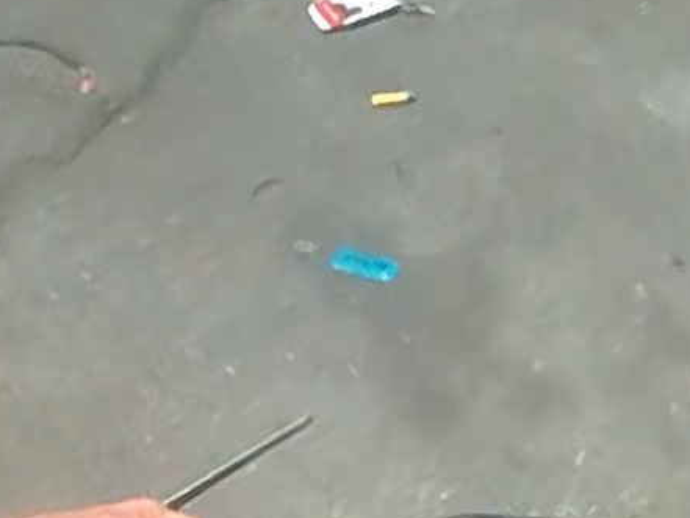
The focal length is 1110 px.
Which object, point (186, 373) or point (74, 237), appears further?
point (74, 237)

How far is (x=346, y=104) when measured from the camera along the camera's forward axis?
0.975 metres

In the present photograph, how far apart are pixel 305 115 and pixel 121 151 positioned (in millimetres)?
161

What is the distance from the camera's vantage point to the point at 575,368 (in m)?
0.791

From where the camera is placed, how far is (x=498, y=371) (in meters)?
0.795

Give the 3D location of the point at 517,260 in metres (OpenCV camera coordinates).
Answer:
(0.133, 0.001, 0.858)

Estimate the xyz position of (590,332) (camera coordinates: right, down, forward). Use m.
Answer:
(0.180, 0.054, 0.807)

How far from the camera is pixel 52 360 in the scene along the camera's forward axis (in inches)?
32.16

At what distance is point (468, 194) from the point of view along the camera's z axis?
89.8 centimetres

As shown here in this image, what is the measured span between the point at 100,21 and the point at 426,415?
19.68 inches

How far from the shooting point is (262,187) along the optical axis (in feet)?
3.036

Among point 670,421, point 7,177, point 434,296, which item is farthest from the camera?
point 7,177

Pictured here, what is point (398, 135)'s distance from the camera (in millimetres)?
949

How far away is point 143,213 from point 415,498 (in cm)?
34.5

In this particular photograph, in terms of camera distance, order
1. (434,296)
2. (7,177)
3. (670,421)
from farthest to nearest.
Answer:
(7,177), (434,296), (670,421)

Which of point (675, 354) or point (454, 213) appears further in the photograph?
point (454, 213)

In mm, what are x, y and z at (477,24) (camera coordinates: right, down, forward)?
(126, -221, 1052)

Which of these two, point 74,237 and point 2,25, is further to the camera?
point 2,25

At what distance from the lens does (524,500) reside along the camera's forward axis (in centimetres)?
72.8

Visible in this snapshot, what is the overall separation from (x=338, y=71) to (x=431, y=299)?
26.5 cm

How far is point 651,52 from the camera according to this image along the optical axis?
1021mm

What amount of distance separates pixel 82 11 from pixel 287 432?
0.482 m

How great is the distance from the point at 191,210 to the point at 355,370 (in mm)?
213
